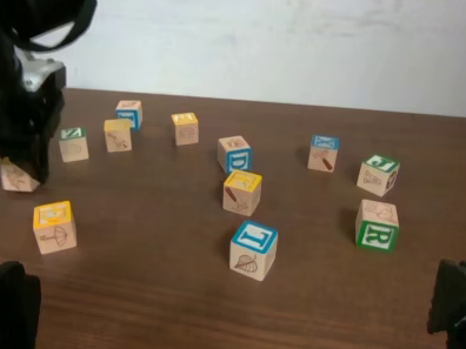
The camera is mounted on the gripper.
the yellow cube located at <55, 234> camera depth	12.8 inches
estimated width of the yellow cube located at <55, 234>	1.2 inches
